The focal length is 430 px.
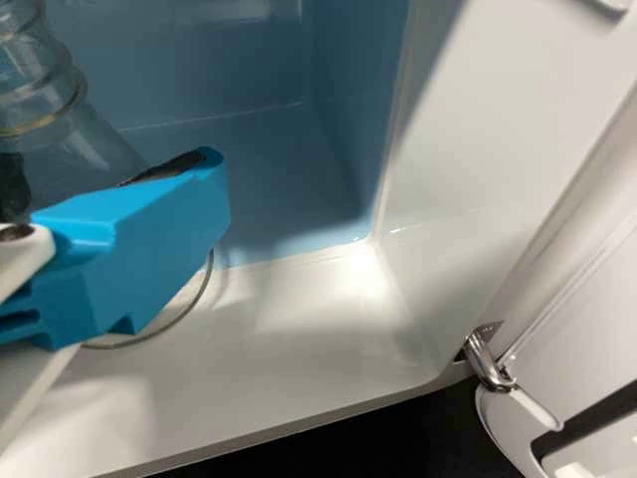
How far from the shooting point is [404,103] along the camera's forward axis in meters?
0.17

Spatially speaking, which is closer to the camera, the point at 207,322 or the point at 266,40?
the point at 207,322

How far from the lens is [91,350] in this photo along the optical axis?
0.656 ft

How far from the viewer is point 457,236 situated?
152 mm

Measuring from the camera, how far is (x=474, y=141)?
0.430 feet

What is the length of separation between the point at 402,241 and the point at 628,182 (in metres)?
0.11

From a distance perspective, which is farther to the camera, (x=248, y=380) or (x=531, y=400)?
(x=248, y=380)

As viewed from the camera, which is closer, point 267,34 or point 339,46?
point 339,46

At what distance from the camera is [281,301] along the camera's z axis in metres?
0.21

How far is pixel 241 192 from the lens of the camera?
254 millimetres

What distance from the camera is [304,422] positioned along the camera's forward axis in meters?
0.19

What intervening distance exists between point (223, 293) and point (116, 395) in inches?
2.49

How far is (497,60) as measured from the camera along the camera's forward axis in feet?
0.38

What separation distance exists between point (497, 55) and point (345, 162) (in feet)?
0.47

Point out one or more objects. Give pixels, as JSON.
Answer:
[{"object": "flask", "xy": [58, 148]}]

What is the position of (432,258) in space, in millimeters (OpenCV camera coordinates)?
(48, 7, 175)

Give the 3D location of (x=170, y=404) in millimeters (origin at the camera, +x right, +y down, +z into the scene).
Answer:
(-61, 70, 186)

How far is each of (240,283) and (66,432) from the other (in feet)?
0.31
